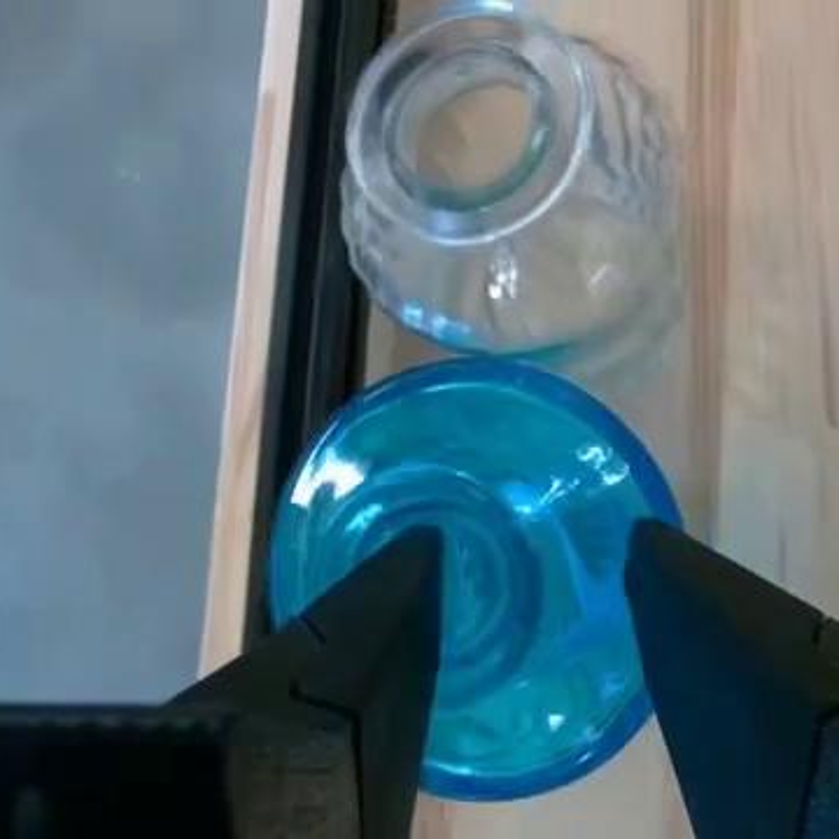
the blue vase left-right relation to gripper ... Left
